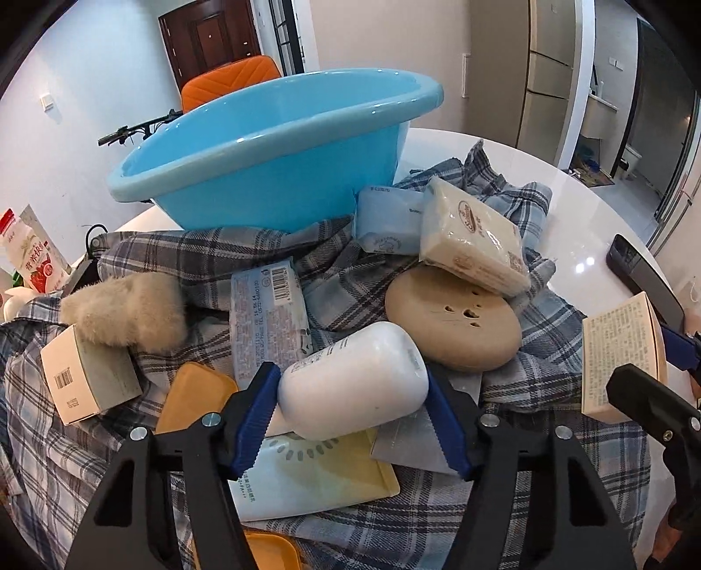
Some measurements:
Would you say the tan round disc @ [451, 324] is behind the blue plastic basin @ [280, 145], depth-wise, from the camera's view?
Yes

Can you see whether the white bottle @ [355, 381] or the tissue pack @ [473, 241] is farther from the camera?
The tissue pack

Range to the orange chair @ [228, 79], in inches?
About 24.4 in

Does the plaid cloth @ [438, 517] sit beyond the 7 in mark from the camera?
No

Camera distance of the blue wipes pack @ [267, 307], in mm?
About 153 mm

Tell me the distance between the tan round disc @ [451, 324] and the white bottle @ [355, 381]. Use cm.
About 5.7 cm

